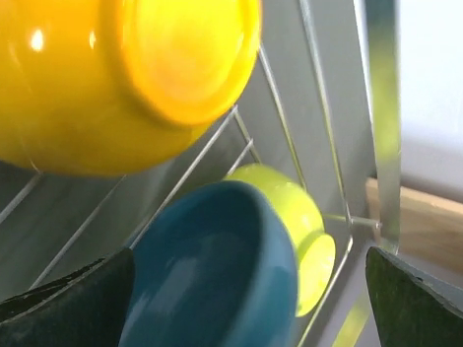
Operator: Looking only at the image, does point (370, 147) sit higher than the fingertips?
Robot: yes
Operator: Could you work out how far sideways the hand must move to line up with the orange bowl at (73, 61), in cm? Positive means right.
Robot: -3.8
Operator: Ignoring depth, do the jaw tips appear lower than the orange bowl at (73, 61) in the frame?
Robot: yes
